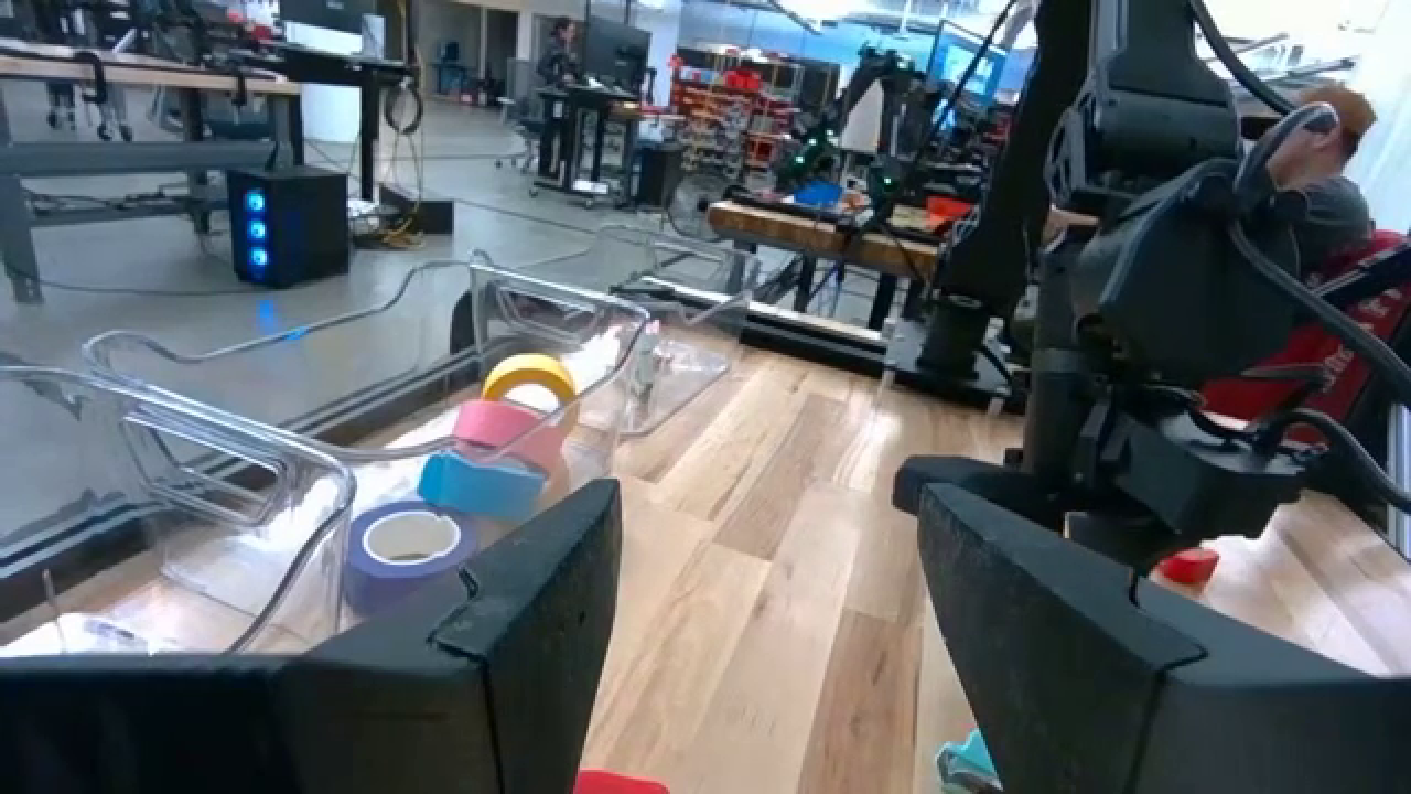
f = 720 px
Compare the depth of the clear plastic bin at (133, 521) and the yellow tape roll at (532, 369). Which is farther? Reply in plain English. The yellow tape roll is further.
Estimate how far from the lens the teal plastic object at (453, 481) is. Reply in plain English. Its depth is about 36.4 cm.
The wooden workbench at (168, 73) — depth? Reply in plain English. Estimated at 307.5 cm.
